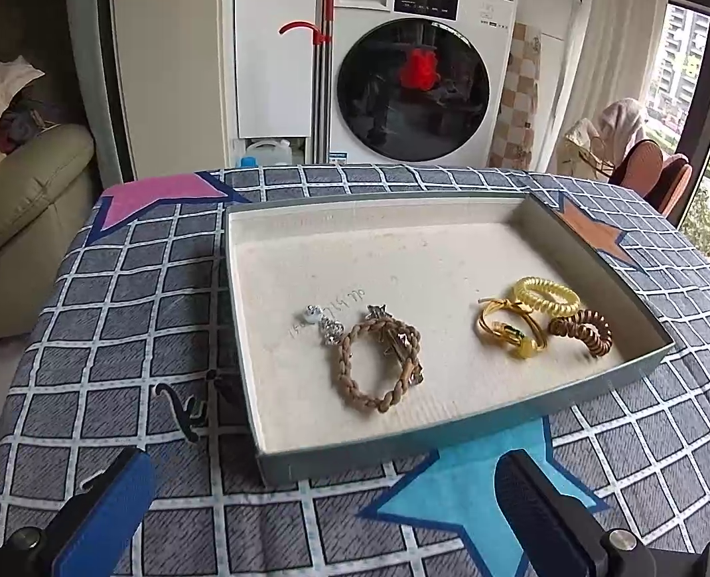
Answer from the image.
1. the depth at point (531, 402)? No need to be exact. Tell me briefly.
Close to 19 cm.
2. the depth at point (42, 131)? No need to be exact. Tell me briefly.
Close to 76 cm.
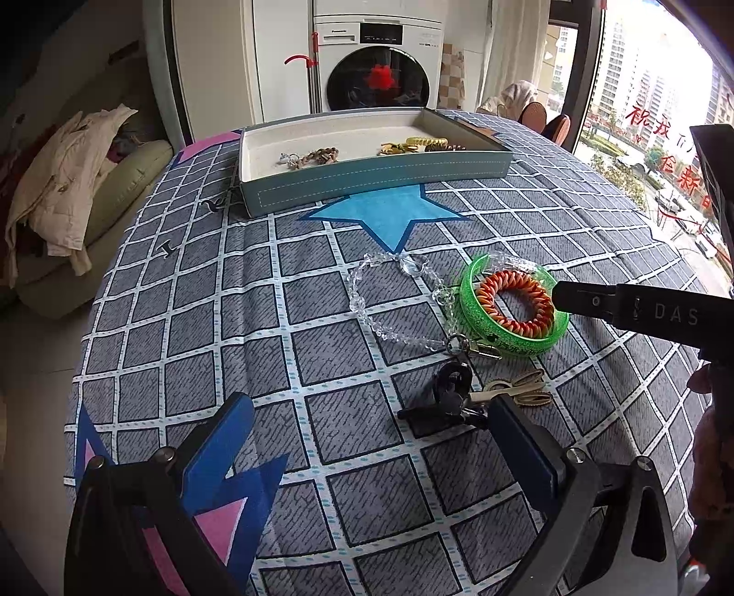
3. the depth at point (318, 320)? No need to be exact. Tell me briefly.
Close to 16 cm.
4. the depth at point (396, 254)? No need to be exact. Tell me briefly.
Close to 19 cm.
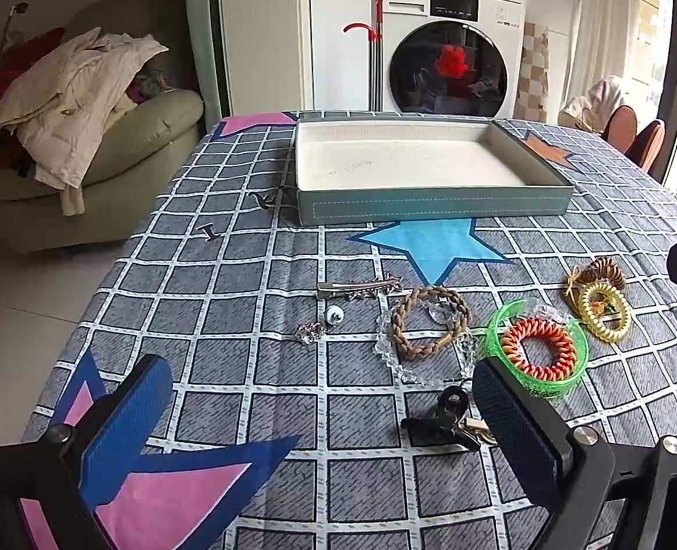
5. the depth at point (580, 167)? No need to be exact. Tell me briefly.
Close to 45 cm.
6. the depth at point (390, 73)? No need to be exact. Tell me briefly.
Close to 123 cm.
